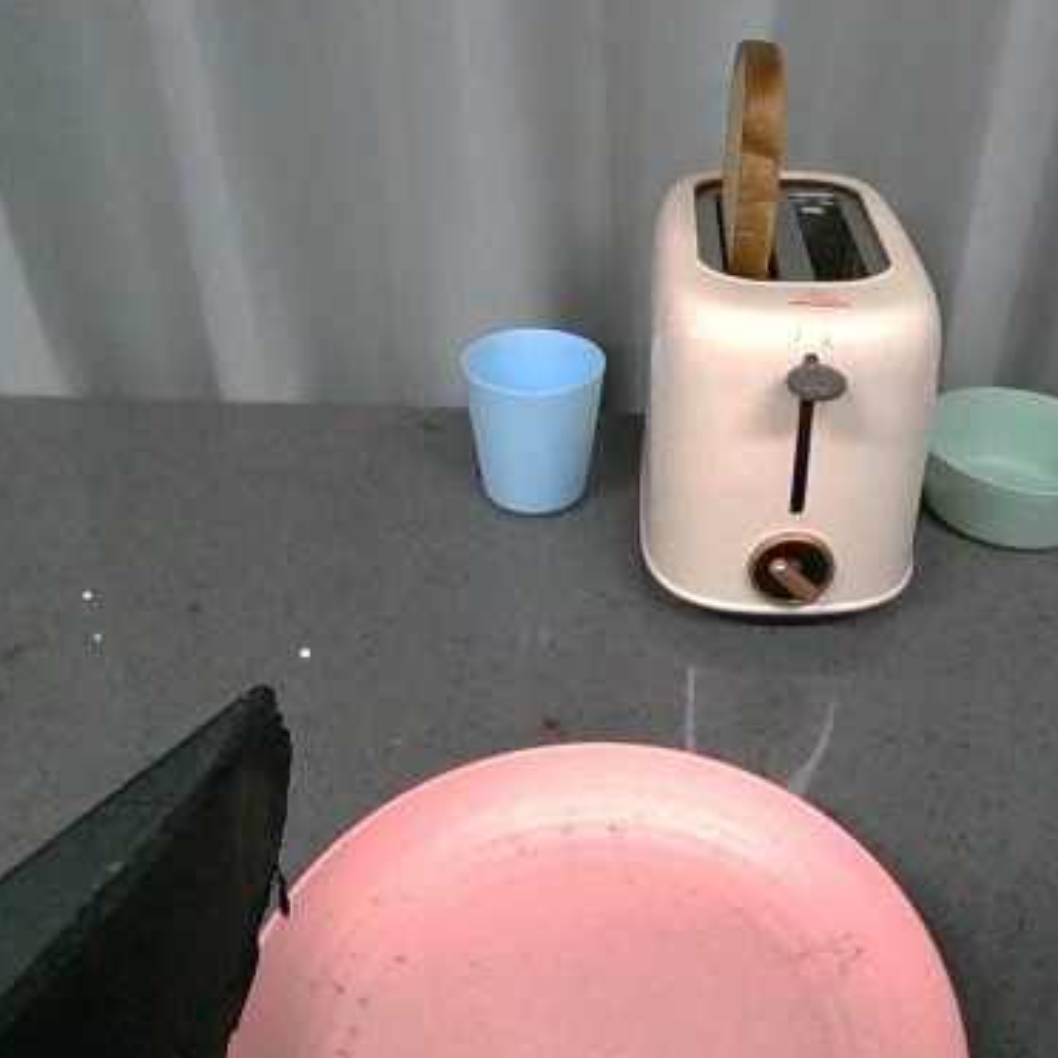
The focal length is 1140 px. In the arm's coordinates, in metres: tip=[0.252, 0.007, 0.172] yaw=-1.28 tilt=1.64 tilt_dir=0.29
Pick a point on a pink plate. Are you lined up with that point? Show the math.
Pink plate: pixel (598, 959)
Where the gripper would land if lowered vertically: below the picture
Gap right in the picture: about -0.019 m
Gap up in the picture: about 0.206 m
Picture right, in the arm's axes = (cos(yaw), sin(yaw)) = (cos(-1.28), sin(-1.28)) = (0.287, -0.958)
Picture up, in the arm's axes = (-sin(yaw), cos(yaw)) = (0.958, 0.287)
Move = gap right * picture right + gap up * picture up = -0.019 * (0.287, -0.958) + 0.206 * (0.958, 0.287) = (0.192, 0.077) m
Target = tip + move = (0.252, 0.007) + (0.192, 0.077) = (0.444, 0.084) m
Length of the move = sqrt(0.192^2 + 0.077^2) = 0.207 m
Lined up (within 0.02 m)? 0.207 >= 0.02, so no
